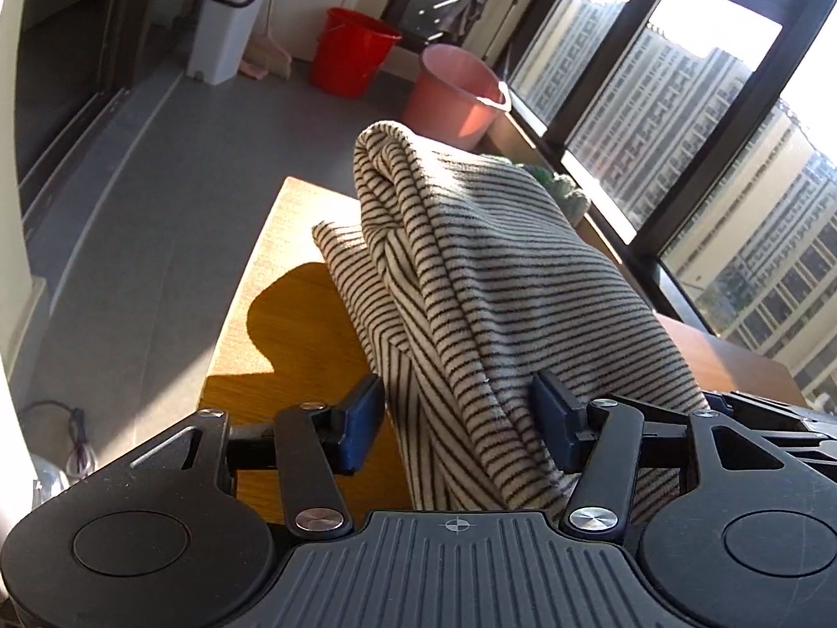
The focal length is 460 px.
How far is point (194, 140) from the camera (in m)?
1.15
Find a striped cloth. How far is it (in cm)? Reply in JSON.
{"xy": [466, 281], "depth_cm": 13.4}
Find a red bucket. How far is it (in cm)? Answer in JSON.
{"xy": [355, 43], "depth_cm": 169.9}
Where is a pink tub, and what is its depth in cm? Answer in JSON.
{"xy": [459, 95], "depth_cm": 171.4}
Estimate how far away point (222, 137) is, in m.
1.22
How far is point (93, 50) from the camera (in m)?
1.02
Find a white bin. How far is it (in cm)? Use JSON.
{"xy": [231, 0], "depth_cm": 123.4}
